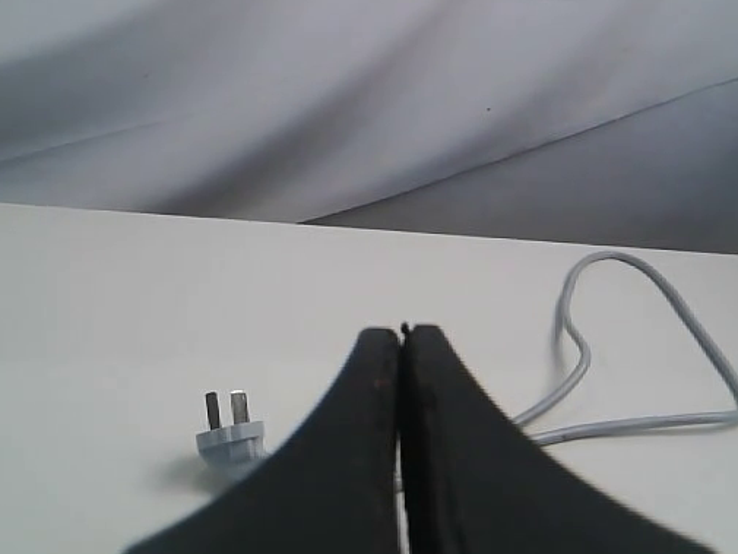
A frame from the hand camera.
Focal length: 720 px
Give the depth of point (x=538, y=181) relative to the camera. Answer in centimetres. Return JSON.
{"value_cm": 97.7}
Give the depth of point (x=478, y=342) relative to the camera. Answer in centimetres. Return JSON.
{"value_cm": 54.9}
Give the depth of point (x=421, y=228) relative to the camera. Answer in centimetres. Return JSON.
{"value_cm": 99.7}
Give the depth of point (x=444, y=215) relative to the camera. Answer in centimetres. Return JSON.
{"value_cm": 99.0}
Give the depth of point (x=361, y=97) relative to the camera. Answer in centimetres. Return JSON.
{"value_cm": 89.7}
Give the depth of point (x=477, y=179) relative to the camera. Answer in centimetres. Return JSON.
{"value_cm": 96.7}
